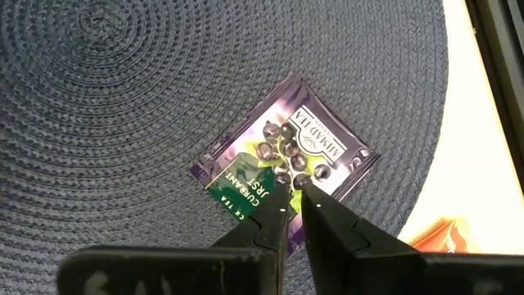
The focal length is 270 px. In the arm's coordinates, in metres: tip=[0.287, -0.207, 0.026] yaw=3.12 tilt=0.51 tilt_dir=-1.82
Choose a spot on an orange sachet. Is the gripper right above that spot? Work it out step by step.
Orange sachet: pixel (438, 237)
Going straight down, the gripper lands at: (277, 195)
Offset right in the image ≈ 0.093 m
Offset up in the image ≈ -0.024 m
Image right, in the arm's axes = (cos(yaw), sin(yaw)) = (cos(3.12), sin(3.12)) = (-1.000, 0.022)
Image up, in the arm's axes = (-sin(yaw), cos(yaw)) = (-0.022, -1.000)
Move = offset right × image right + offset up × image up = 0.093 × (-1.000, 0.022) + (-0.024) × (-0.022, -1.000) = (-0.092, 0.026) m
Goal = tip + move = (0.287, -0.207) + (-0.092, 0.026) = (0.195, -0.181) m
Distance to move = √((-0.092)² + 0.026²) = 0.096 m
Lined up (within 0.02 m)? 0.096 ≥ 0.02, so no
